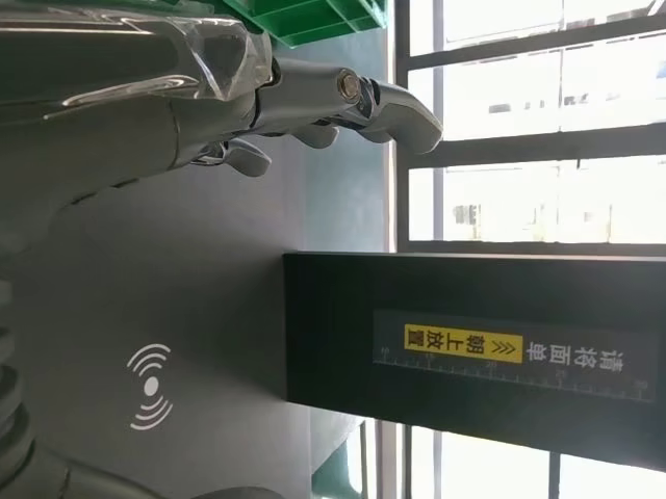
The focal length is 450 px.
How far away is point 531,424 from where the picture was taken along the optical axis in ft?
1.096

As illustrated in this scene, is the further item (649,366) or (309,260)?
(309,260)

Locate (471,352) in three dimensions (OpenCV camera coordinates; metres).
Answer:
(0.108, 0.081, 0.352)

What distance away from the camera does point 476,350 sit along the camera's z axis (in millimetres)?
351

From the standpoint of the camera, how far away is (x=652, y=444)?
0.300 m

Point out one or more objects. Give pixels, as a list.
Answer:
- plate (195, 282)

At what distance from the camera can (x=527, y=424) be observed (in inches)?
13.21

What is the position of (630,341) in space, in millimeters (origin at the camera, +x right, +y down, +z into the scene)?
(200, 62, 304)

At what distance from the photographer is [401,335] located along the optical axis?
37.8 centimetres

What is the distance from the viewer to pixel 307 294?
1.375ft

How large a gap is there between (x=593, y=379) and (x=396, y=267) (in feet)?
0.531

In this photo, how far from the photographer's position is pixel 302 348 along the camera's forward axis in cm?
42.4

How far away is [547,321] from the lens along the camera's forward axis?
0.327 metres

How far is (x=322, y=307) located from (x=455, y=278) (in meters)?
0.124

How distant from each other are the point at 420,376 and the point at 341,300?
0.304 feet

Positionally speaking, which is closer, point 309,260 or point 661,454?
point 661,454

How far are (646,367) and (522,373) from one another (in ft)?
0.254
